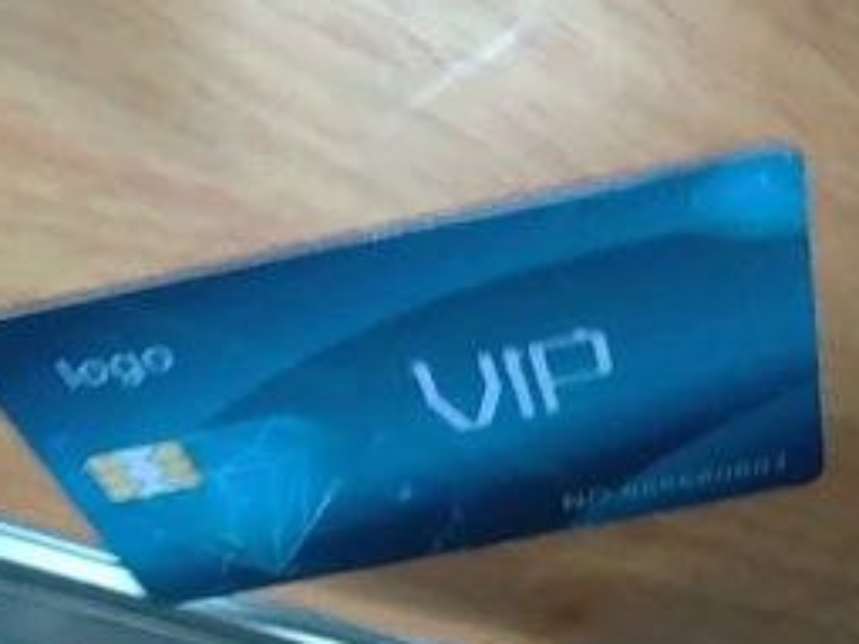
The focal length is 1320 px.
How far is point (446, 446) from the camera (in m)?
0.149
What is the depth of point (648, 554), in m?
0.169
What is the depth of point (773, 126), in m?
0.120
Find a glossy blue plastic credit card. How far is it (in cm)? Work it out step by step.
Location: (591, 355)
Edges: (50, 472), (814, 308)
Size in pixels = √((814 - 50)² + (472 - 308)²) = 781 px
True size ≈ 8.5 cm
Distance = focal length · true size / size in pixels = 1320 · 8.5 / 781 = 14.4 cm
